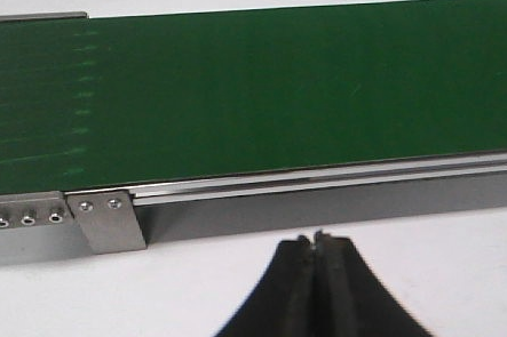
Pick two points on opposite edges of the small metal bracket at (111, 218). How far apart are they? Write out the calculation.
Physical span ~ 3.5 cm
Opposite edges: (82, 229), (134, 211)
Apparent span = sqrt((134 - 82)**2 + (229 - 211)**2) = 55 px
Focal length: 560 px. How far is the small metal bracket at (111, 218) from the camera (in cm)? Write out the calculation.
Distance = focal length * physical span / apparent span = 560 * 3.5 / 55 = 35.6 cm
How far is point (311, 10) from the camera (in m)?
0.428
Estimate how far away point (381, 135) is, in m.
0.355
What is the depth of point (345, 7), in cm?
43.2
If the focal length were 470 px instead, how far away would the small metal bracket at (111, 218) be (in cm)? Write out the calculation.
Distance = focal length * physical span / apparent span = 470 * 3.5 / 55 = 29.9 cm
